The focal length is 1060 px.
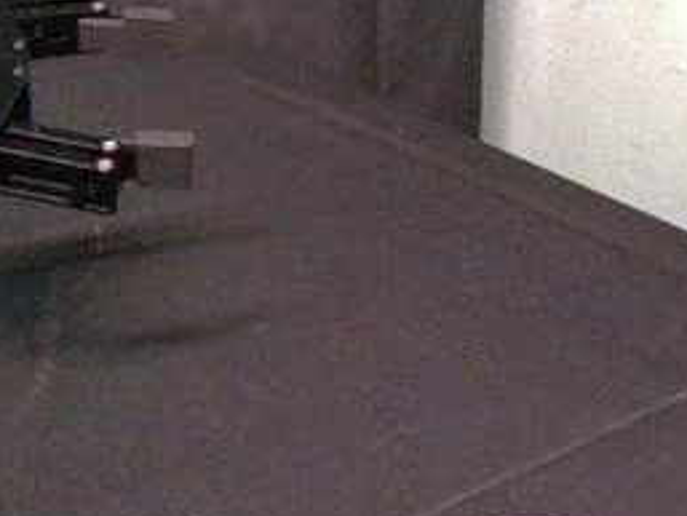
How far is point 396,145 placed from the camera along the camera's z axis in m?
0.655

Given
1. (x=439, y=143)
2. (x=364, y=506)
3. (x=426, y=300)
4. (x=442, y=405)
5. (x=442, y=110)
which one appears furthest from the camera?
(x=442, y=110)

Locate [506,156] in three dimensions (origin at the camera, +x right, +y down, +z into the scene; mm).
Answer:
(99, -61, 632)

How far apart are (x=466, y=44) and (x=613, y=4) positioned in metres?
0.139

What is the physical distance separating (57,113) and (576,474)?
479mm

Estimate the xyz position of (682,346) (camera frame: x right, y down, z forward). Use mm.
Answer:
(138, 36, 416)

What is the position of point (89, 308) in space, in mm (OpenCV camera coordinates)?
(-105, 22, 453)

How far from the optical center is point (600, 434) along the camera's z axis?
362 millimetres

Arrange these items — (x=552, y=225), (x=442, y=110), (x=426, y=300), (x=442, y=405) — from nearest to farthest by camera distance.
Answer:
1. (x=442, y=405)
2. (x=426, y=300)
3. (x=552, y=225)
4. (x=442, y=110)

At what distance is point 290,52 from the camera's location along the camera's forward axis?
911 millimetres

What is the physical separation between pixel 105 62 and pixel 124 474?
21.47 inches

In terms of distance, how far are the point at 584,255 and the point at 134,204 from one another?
23.3cm

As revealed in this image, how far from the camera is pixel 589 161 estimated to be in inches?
38.92

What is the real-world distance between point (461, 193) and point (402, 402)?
0.218 metres

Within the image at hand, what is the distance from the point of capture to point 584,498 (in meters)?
0.326

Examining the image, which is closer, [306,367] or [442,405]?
[442,405]

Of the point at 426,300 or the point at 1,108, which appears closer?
the point at 1,108

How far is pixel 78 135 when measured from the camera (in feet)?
1.154

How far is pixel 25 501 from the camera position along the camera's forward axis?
33.3cm

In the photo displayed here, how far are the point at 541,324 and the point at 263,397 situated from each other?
4.88 inches

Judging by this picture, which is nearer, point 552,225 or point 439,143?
point 552,225

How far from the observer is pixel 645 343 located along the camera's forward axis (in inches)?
16.50

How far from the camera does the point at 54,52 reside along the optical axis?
0.410m
